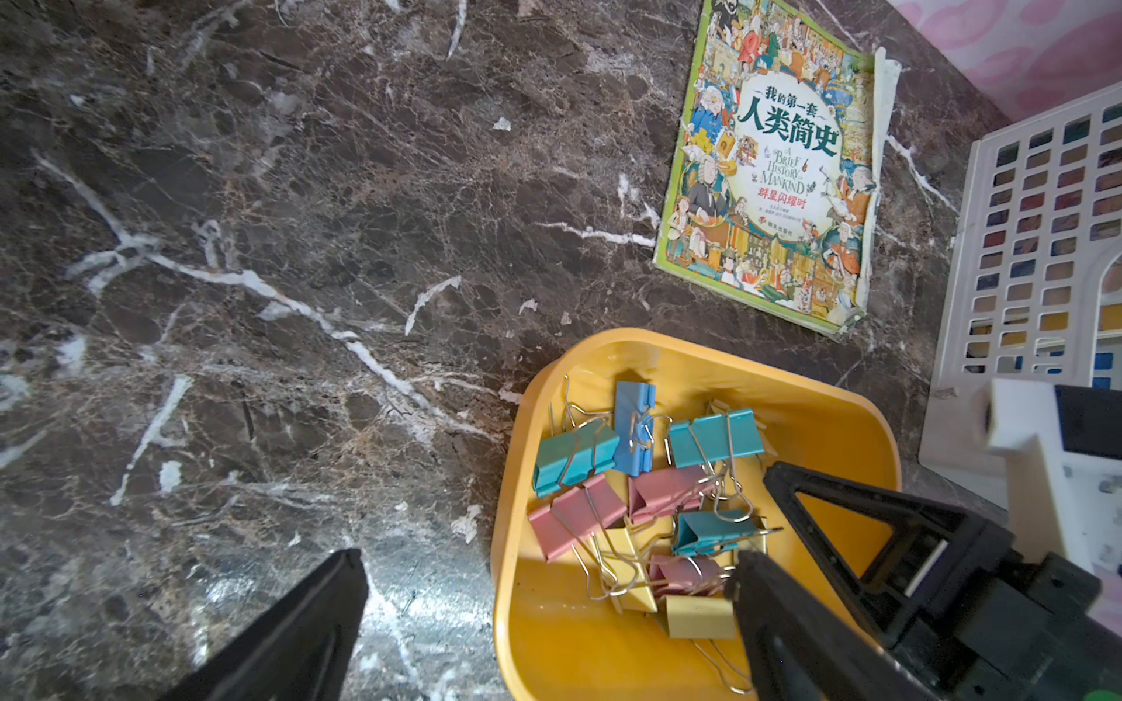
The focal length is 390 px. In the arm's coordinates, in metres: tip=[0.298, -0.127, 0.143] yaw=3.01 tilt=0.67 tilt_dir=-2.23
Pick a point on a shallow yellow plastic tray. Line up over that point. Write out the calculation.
Shallow yellow plastic tray: pixel (570, 651)
Where the gripper would land: (460, 471)
Offset right in the picture ≈ 0.051 m
Offset up in the picture ≈ -0.081 m
Picture right, in the arm's axes = (cos(yaw), sin(yaw)) = (cos(3.01), sin(3.01)) = (-0.991, 0.131)
Picture up, in the arm's axes = (-sin(yaw), cos(yaw)) = (-0.131, -0.991)
Move = offset right · picture right + offset up · picture up = 0.051 · (-0.991, 0.131) + (-0.081) · (-0.131, -0.991) = (-0.040, 0.087) m
Target = tip + move = (0.298, -0.127) + (-0.040, 0.087) = (0.258, -0.040) m
Distance to move = √((-0.040)² + 0.087²) = 0.096 m
Already lined up (within 0.02 m)? 0.096 ≥ 0.02, so no
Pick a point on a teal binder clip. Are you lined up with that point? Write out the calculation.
Teal binder clip: pixel (574, 456)
Where the gripper would land: (460, 471)
Offset right in the picture ≈ 0.057 m
Offset up in the picture ≈ 0.008 m
Picture right, in the arm's axes = (cos(yaw), sin(yaw)) = (cos(3.01), sin(3.01)) = (-0.991, 0.131)
Picture up, in the arm's axes = (-sin(yaw), cos(yaw)) = (-0.131, -0.991)
Move = offset right · picture right + offset up · picture up = 0.057 · (-0.991, 0.131) + 0.008 · (-0.131, -0.991) = (-0.058, 0.000) m
Target = tip + move = (0.298, -0.127) + (-0.058, 0.000) = (0.240, -0.127) m
Distance to move = √((-0.058)² + 0.000²) = 0.058 m
Lined up (within 0.02 m)? 0.058 ≥ 0.02, so no
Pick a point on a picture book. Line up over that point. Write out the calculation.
Picture book: pixel (769, 212)
Where the gripper would land: (460, 471)
Offset right in the picture ≈ 0.221 m
Offset up in the picture ≈ 0.163 m
Picture right, in the arm's axes = (cos(yaw), sin(yaw)) = (cos(3.01), sin(3.01)) = (-0.991, 0.131)
Picture up, in the arm's axes = (-sin(yaw), cos(yaw)) = (-0.131, -0.991)
Move = offset right · picture right + offset up · picture up = 0.221 · (-0.991, 0.131) + 0.163 · (-0.131, -0.991) = (-0.240, -0.133) m
Target = tip + move = (0.298, -0.127) + (-0.240, -0.133) = (0.058, -0.260) m
Distance to move = √((-0.240)² + (-0.133)²) = 0.274 m
Already lined up (within 0.02 m)? 0.274 ≥ 0.02, so no
